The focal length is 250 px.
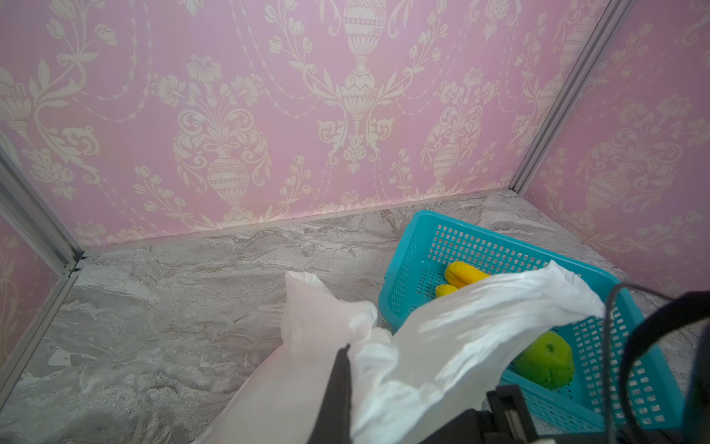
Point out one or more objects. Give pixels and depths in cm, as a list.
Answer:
- green fruit [546, 359]: 36.2 cm

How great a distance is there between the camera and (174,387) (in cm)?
34.4

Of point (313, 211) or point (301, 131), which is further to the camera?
point (313, 211)

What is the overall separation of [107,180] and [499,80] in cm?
88.4

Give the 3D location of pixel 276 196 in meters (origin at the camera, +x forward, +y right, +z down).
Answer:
(0.607, -0.185, -0.050)

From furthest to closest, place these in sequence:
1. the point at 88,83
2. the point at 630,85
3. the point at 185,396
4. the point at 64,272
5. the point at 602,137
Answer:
1. the point at 602,137
2. the point at 630,85
3. the point at 64,272
4. the point at 88,83
5. the point at 185,396

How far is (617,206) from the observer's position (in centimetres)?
64.7

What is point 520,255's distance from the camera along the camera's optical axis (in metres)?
0.48

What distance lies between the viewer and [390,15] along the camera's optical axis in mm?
467

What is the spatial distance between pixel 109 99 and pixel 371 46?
0.46m

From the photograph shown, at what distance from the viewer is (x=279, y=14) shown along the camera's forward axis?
1.358ft

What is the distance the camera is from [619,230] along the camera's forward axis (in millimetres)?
648

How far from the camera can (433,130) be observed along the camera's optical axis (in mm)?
648

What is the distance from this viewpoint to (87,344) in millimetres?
373

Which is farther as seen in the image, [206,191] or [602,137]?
[602,137]

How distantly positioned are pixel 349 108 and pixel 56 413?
0.63 metres

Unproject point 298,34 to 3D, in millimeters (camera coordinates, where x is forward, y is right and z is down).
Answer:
(439, -95, -303)

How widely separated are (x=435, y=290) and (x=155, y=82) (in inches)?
23.80
